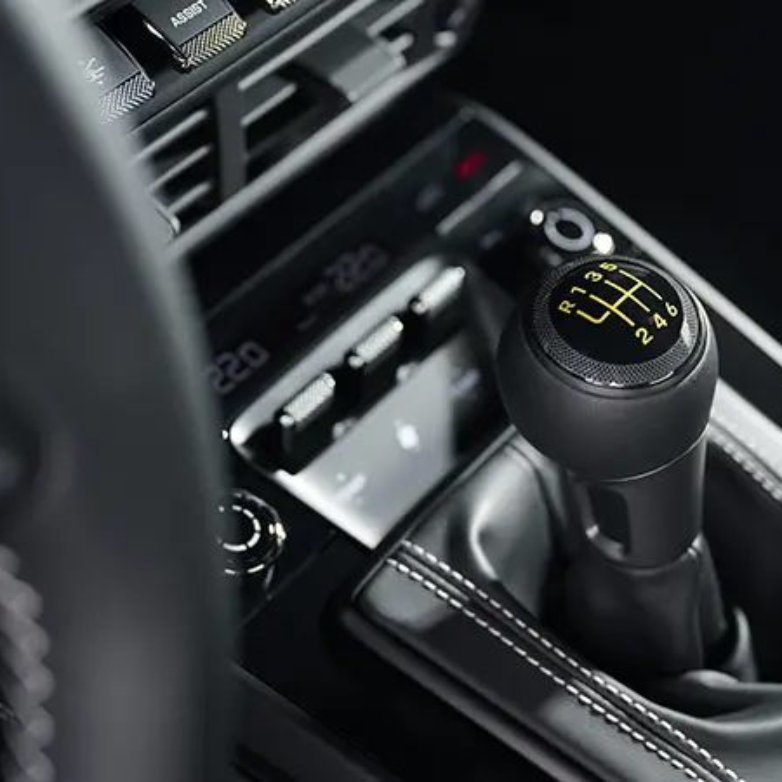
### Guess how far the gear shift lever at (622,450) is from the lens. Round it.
70 cm.

